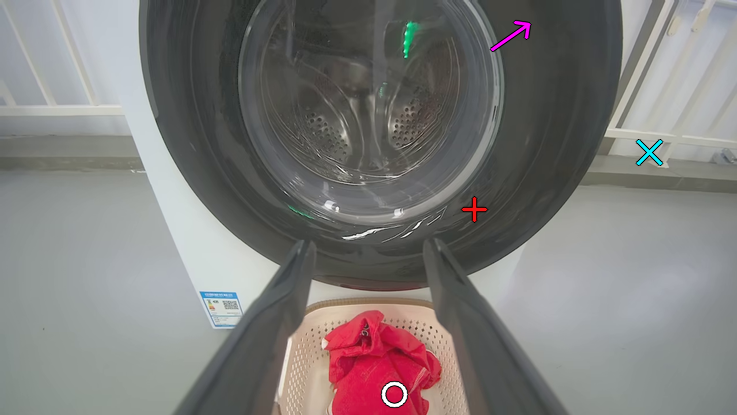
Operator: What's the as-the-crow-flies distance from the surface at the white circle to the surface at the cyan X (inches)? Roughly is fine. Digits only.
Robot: 72
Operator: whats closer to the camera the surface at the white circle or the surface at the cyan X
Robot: surface at the white circle
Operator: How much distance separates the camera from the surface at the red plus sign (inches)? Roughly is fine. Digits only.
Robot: 16
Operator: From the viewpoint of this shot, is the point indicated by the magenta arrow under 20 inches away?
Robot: Yes
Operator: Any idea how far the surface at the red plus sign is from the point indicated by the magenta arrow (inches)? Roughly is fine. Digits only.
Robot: 9
